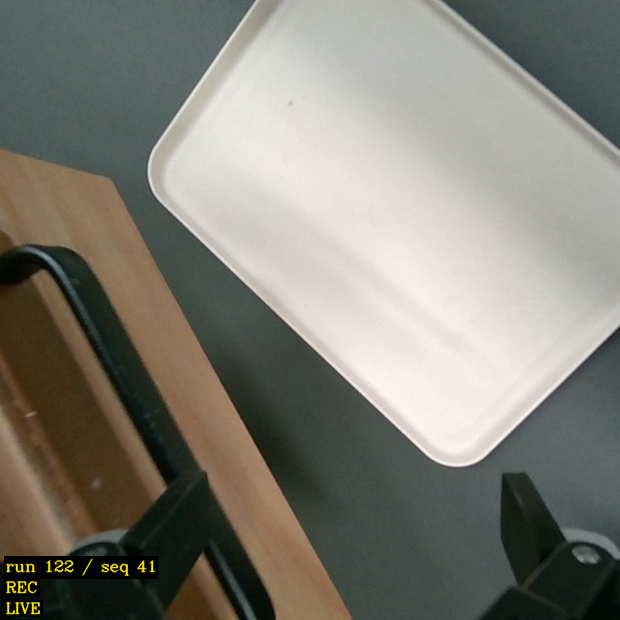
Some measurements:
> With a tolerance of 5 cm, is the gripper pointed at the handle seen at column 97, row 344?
no
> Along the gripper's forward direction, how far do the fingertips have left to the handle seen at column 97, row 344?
2.1 cm
